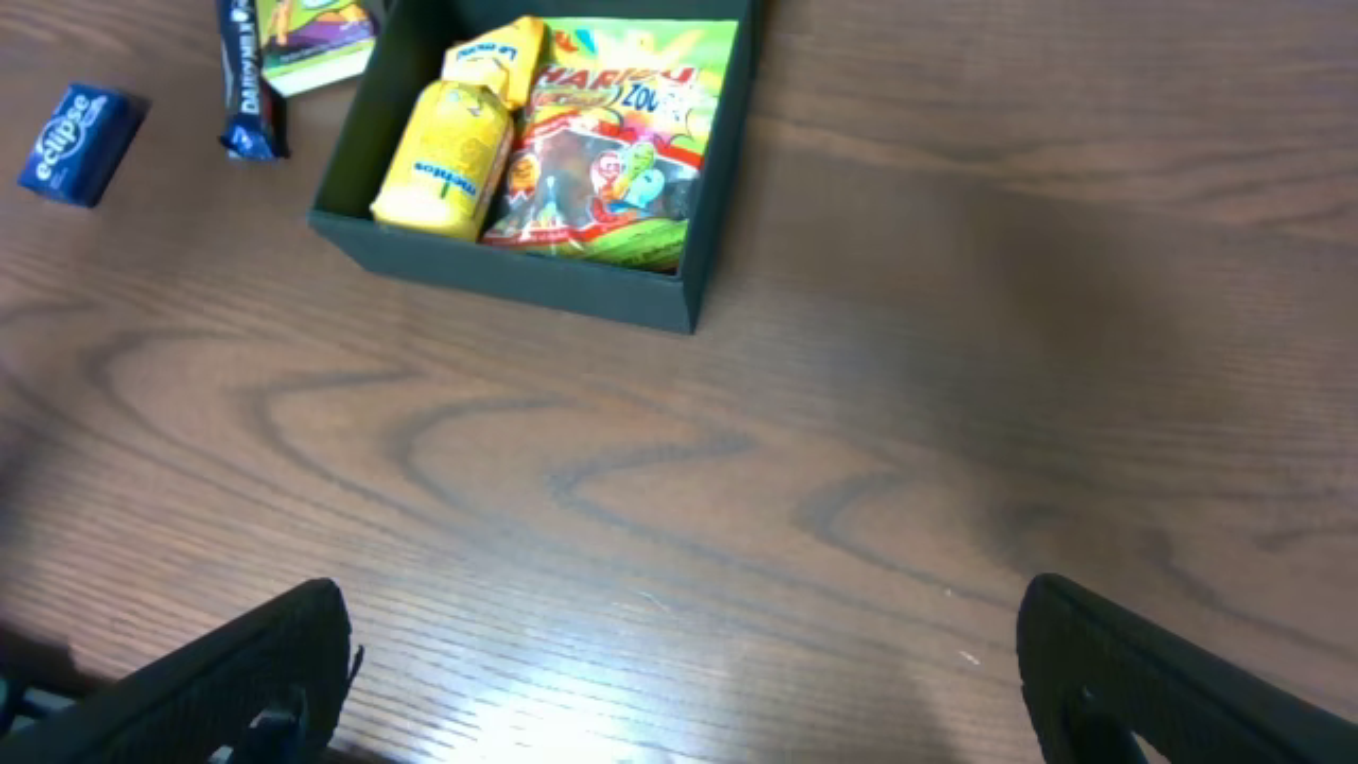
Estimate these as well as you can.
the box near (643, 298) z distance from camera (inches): 13.8
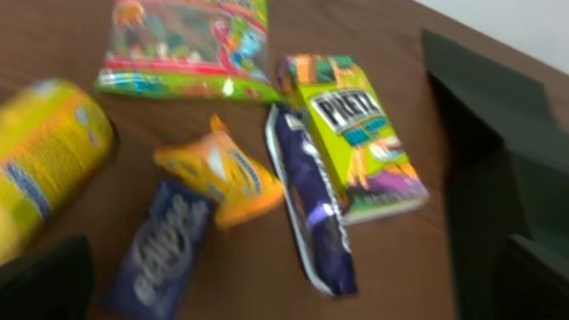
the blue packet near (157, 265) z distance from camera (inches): 9.4
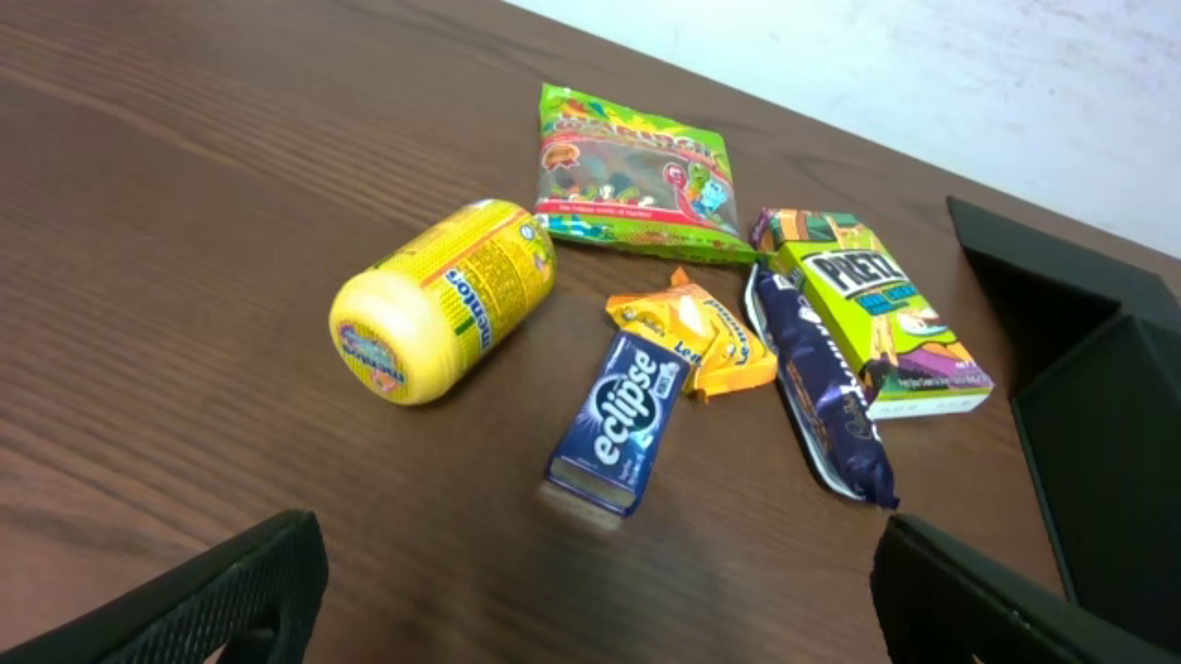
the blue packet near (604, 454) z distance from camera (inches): 9.3
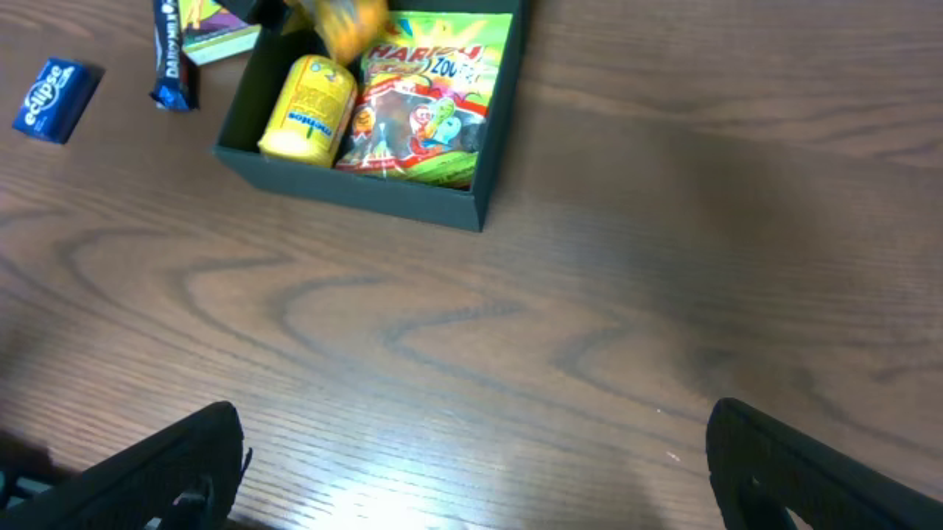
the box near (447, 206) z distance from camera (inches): 13.8
